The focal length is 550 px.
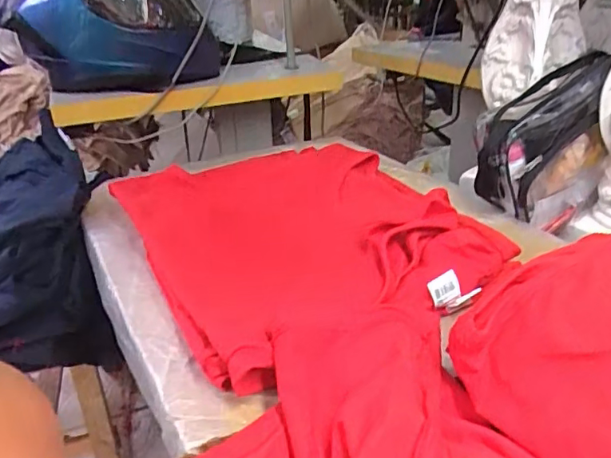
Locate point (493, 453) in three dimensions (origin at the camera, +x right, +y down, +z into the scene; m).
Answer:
(0.128, 0.153, 0.365)

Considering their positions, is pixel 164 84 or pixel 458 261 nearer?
pixel 458 261

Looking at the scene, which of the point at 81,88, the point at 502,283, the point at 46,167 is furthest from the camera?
the point at 81,88

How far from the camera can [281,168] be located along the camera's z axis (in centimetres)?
82.8

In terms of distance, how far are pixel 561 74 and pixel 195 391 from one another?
586 millimetres

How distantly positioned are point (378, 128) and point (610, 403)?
127.8 cm

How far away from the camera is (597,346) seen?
35.6 cm

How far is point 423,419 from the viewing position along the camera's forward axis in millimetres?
360

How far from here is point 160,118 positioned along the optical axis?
1384mm

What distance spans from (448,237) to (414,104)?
1.098 meters

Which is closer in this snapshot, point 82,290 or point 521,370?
point 521,370

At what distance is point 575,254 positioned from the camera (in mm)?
410

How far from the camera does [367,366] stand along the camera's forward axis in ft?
1.373

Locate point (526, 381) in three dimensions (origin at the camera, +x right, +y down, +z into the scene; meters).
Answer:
(0.156, 0.108, 0.377)

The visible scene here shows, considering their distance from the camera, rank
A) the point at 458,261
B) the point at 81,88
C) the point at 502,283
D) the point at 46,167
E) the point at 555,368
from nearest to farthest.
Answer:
the point at 555,368 < the point at 502,283 < the point at 458,261 < the point at 46,167 < the point at 81,88

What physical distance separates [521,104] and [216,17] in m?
0.819

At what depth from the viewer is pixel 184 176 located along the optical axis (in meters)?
0.822

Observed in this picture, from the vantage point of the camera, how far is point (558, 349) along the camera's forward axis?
14.62 inches

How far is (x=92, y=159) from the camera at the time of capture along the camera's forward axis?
1.372 m

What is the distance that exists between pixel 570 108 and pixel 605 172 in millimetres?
104

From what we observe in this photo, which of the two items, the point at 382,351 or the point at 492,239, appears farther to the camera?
the point at 492,239

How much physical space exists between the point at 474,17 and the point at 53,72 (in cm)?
93.1

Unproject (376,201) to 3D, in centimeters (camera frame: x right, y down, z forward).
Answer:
(10.0, -3.9, 76.1)
